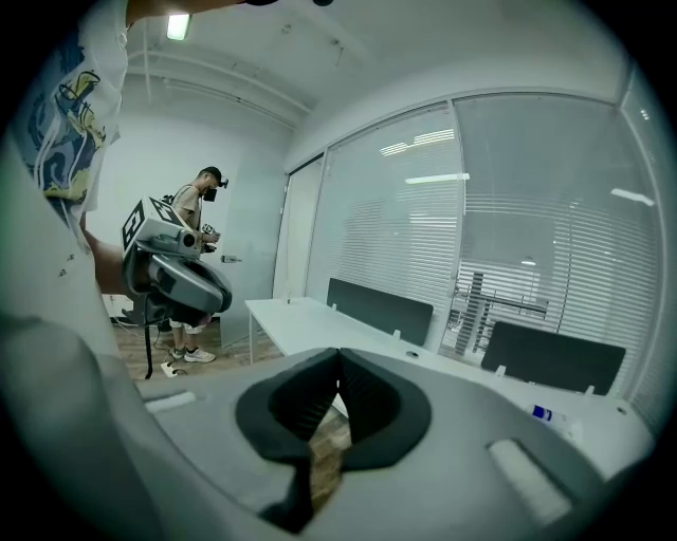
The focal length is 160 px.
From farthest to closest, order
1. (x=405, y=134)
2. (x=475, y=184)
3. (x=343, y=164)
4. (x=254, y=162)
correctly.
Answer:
(x=254, y=162) → (x=343, y=164) → (x=405, y=134) → (x=475, y=184)

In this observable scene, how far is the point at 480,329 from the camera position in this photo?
0.574m

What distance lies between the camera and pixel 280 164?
2.221 metres

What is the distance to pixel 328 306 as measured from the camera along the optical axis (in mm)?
1272

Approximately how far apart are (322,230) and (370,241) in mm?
560

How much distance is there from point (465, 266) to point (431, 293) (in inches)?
8.78

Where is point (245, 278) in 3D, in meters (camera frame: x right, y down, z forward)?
(-1.217, 0.121, 1.889)

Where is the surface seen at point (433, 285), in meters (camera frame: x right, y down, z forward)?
(0.493, 0.088, 0.768)

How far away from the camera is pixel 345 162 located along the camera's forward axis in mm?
1312

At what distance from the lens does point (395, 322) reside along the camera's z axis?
2.836 ft

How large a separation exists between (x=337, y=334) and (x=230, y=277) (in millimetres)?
1542

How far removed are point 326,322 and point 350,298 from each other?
0.837 feet

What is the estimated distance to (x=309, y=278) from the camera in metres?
1.531

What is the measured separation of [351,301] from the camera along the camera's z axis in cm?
110.8

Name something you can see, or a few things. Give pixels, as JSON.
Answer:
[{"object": "raised blind", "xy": [508, 300]}]

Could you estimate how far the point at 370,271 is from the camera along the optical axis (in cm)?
105.3

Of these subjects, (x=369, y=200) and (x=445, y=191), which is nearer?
(x=445, y=191)
